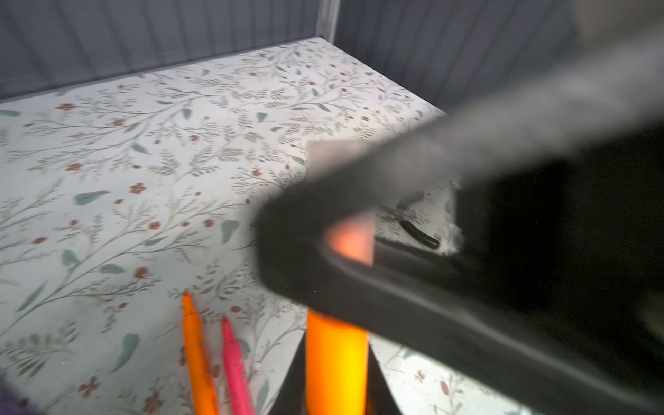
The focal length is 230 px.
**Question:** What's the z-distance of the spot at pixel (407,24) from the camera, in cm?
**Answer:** 59.0 centimeters

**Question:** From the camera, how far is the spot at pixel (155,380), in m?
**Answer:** 0.191 meters

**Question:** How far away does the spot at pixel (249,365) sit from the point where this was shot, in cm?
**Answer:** 21.0 centimeters

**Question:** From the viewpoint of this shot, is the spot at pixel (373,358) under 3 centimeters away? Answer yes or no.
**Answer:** no

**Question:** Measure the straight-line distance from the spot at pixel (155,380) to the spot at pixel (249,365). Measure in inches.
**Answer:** 2.9 inches

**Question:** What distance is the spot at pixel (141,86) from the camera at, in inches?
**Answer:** 15.6 inches

